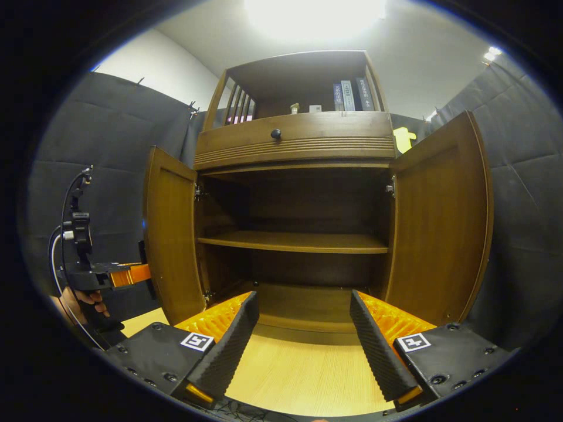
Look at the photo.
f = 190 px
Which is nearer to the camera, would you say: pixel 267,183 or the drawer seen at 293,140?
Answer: Should be the drawer seen at 293,140.
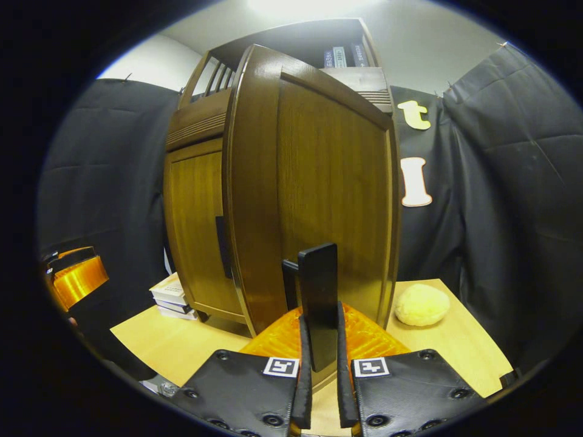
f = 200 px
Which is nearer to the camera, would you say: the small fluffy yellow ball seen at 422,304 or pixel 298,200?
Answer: Should be pixel 298,200.
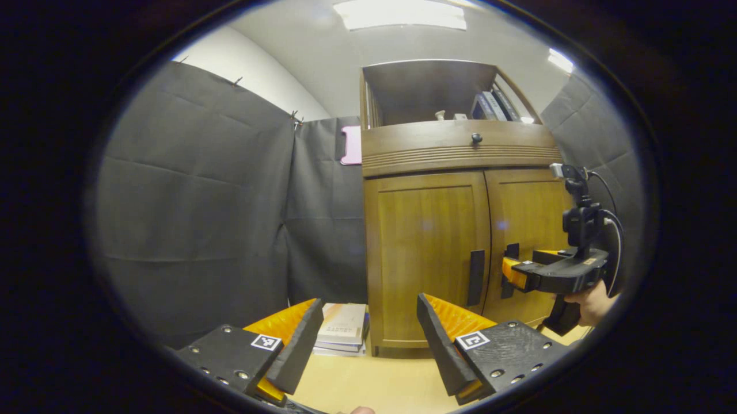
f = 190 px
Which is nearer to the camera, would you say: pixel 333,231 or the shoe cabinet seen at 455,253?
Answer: Should be the shoe cabinet seen at 455,253.
